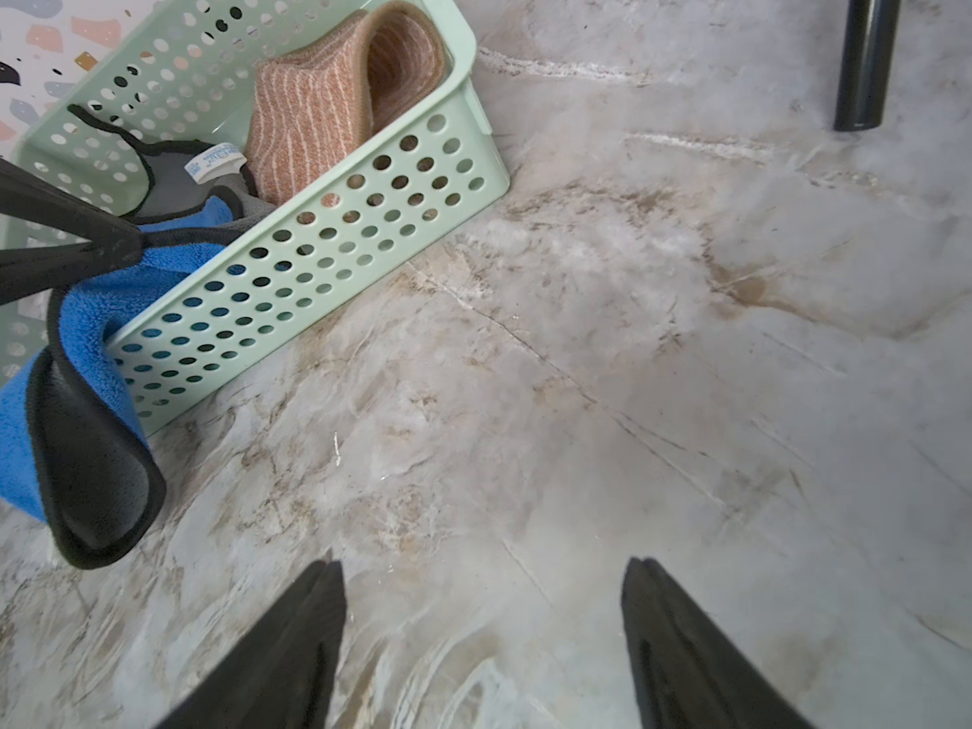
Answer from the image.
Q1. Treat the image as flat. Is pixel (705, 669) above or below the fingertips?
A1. Below.

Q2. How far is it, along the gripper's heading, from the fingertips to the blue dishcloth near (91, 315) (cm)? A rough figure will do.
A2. 13 centimeters.

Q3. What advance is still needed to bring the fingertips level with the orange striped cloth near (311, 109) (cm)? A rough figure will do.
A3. 26 centimeters.

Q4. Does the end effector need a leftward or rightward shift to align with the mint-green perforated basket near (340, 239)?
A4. Left.

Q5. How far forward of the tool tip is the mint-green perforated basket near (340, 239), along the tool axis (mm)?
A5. 159 millimeters.

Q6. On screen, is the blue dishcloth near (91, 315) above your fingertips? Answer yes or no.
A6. Yes.

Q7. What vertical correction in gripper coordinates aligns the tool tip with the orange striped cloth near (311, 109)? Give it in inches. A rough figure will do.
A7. Up: 3 inches.

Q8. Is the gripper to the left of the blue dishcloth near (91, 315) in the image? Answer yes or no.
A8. No.

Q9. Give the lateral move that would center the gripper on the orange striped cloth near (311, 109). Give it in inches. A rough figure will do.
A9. Left: 5 inches.

